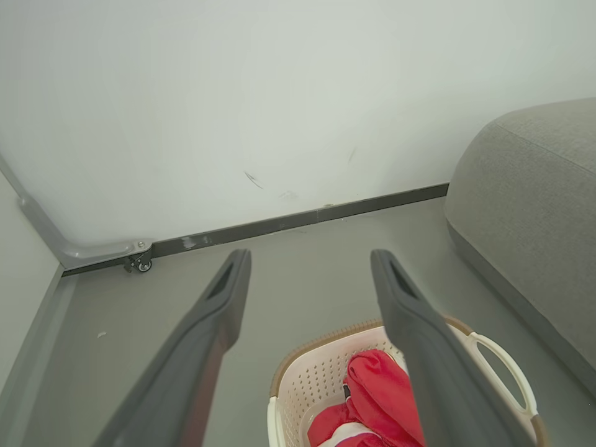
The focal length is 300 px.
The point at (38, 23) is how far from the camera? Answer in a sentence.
From the lens, the point at (38, 23) is about 21.3 in away.
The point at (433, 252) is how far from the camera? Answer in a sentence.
From the lens, the point at (433, 252) is about 30.8 in away.
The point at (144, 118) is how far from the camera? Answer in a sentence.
From the lens, the point at (144, 118) is about 26.3 in away.
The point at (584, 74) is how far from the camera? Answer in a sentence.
From the lens, the point at (584, 74) is about 31.8 in away.
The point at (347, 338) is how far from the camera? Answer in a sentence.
From the lens, the point at (347, 338) is about 17.3 in away.
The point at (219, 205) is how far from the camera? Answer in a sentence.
From the lens, the point at (219, 205) is about 32.6 in away.
